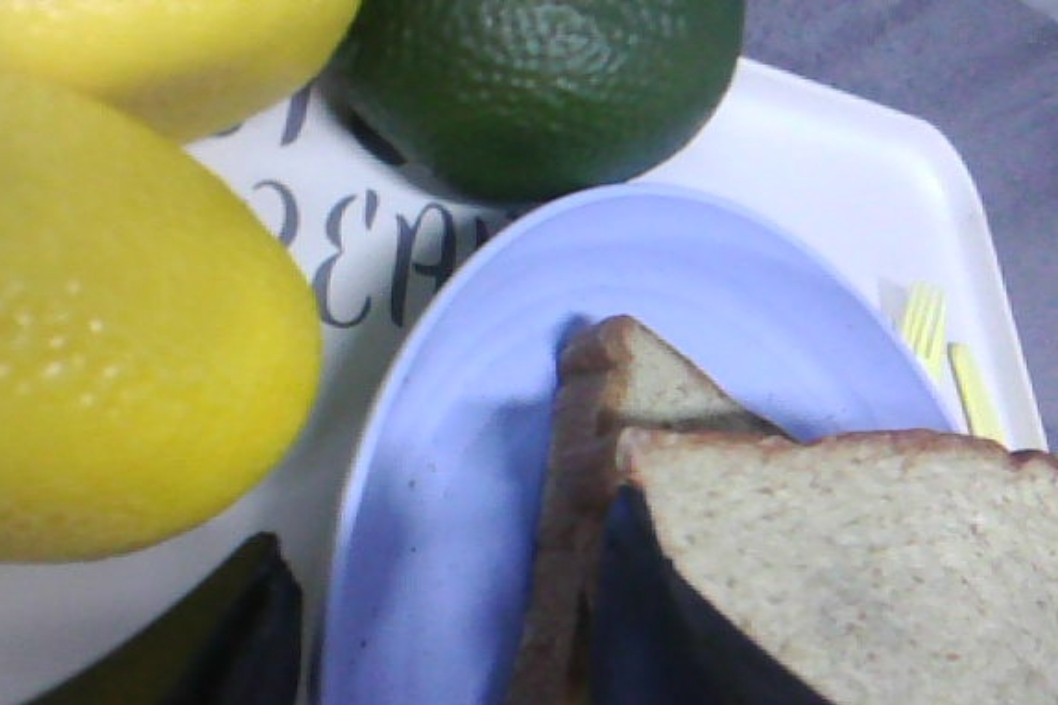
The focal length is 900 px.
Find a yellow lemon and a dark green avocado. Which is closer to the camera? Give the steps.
Yellow lemon: pixel (63, 333), depth ≈ 8.4 cm
Dark green avocado: pixel (540, 82), depth ≈ 16.3 cm
Comparison: 8.4 < 16.3
Answer: yellow lemon
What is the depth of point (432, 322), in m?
0.157
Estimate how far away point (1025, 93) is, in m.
0.456
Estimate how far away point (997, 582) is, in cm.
18.1
